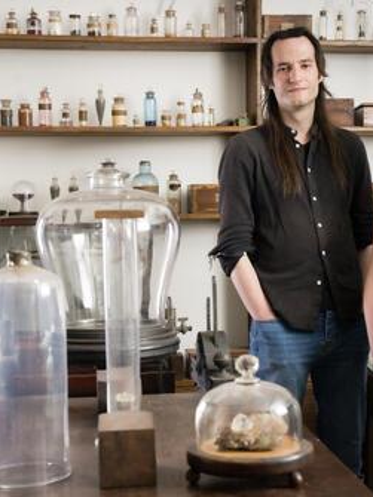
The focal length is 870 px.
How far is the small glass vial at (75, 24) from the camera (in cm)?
384.4
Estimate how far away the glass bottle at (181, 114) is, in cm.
393.8
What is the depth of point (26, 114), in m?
3.803
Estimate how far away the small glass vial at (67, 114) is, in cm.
387.1
